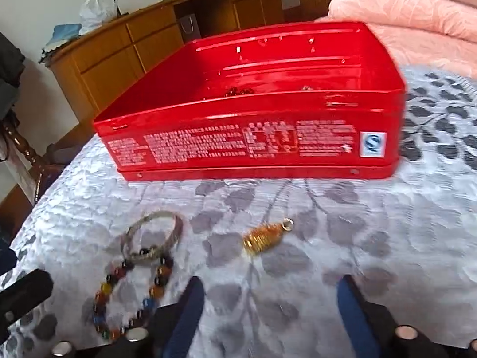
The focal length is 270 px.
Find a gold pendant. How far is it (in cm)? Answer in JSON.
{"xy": [264, 240], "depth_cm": 16.2}
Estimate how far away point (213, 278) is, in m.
0.154
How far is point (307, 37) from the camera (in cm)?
30.2
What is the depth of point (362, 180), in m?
0.183
